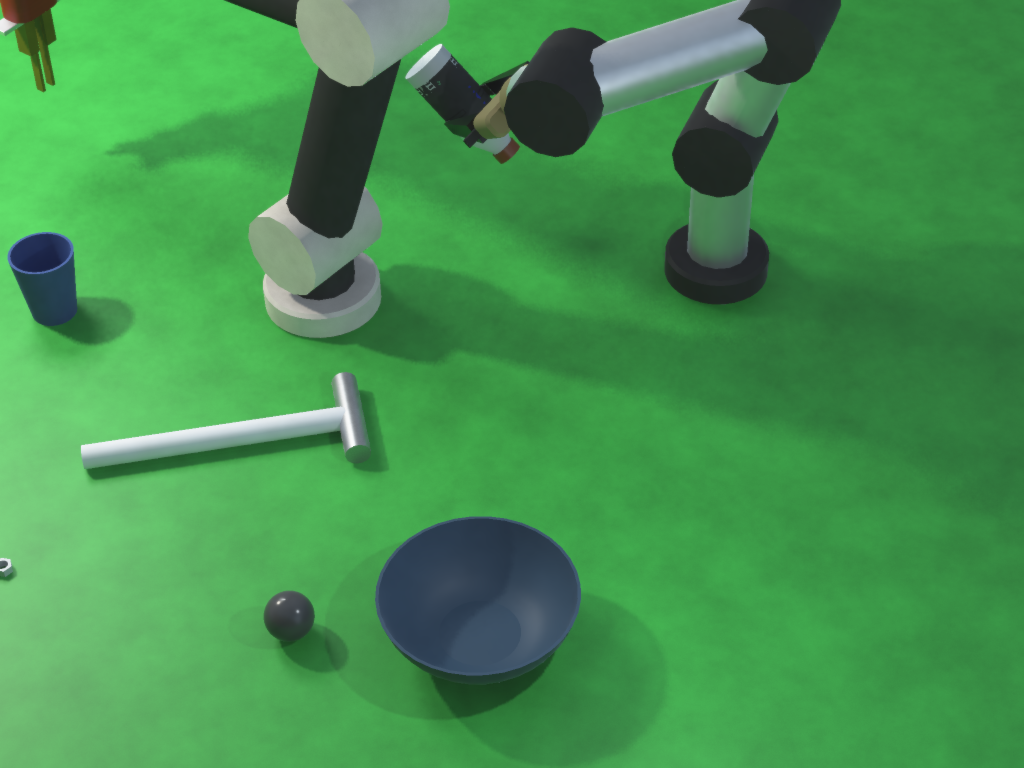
- ok so the bowl located at (x=478, y=599) and the bottle located at (x=455, y=95), which one is further away from the camera in this shot
- I think the bottle.
- Would you say the ball located at (x=289, y=616) is behind the surface at (x=329, y=258), depth-wise, from the camera's view?
- no
- what is distance of the surface at (x=466, y=551) to the camera
Use m. A rough figure will do.
- 1.8 m.
- Depth reading at the hammer located at (x=247, y=432) in m? A rough figure will do.
- Maybe 2.0 m.
- So how far away from us is the surface at (x=872, y=529) in this picture in m? A rough figure will do.
- I'd estimate 1.9 m.
- What depth would a depth sensor at the camera report for the surface at (x=962, y=290) in m? A rough figure will do.
- 2.1 m or so.
